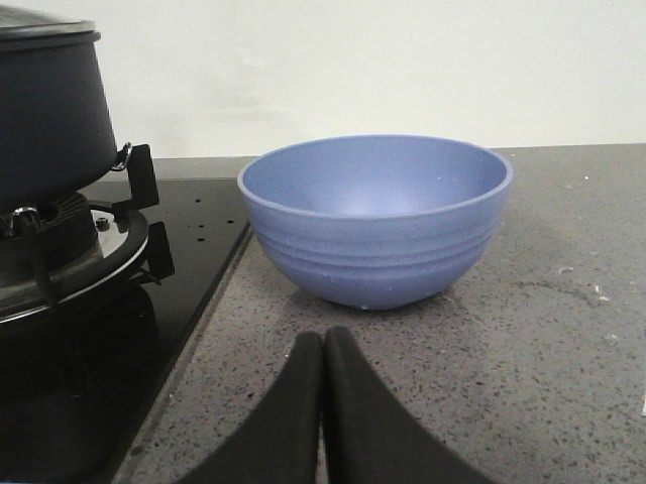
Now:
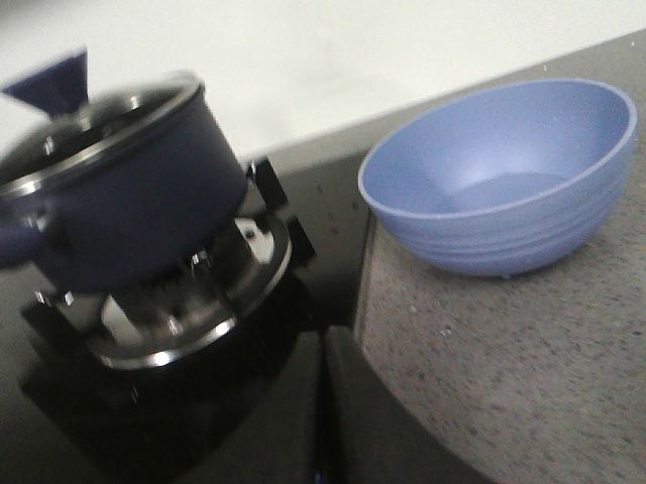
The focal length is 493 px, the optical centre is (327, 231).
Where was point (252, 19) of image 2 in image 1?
[176, 23]
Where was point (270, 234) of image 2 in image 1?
[126, 228]
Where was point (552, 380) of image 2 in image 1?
hidden
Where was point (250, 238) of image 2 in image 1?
[101, 227]
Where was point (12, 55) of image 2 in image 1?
out of view
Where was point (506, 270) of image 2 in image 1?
[364, 299]
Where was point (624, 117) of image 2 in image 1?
[501, 177]
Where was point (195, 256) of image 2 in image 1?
[20, 209]
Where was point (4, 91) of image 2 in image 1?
out of view
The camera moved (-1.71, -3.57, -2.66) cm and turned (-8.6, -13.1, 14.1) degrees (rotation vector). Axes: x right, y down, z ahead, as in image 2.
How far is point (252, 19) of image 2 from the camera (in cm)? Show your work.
Match in image 1: (176, 23)
Lens distortion: small
Corrected for the turn = (176, 23) rotated by (8.6, 13.1, -14.1) degrees = (231, -24)
Shift in y = -24 − 19 = -43 px
Pixels from centre = -24 − 231 = -255 px
Depth = (focal length × move down − pixels from centre × move ahead) ÷ shift = (493 × (-3.57) − (-255) × (-2.66)) ÷ (-43) = (-1760.01 − 678.3) ÷ (-43) = -2438.31 ÷ (-43) = 56.7 cm
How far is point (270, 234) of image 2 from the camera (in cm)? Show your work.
Match in image 1: (126, 228)
Lens distortion: small
Corrected for the turn = (126, 228) rotated by (8.6, 13.1, -14.1) degrees = (243, 190)
Shift in y = 190 − 234 = -44 px
Pixels from centre = 190 − 231 = -41 px
Depth = (focal length × move down − pixels from centre × move ahead) ÷ shift = (493 × (-3.57) − (-41) × (-2.66)) ÷ (-44) = (-1760.01 − 109.06) ÷ (-44) = -1869.07 ÷ (-44) = 42.5 cm
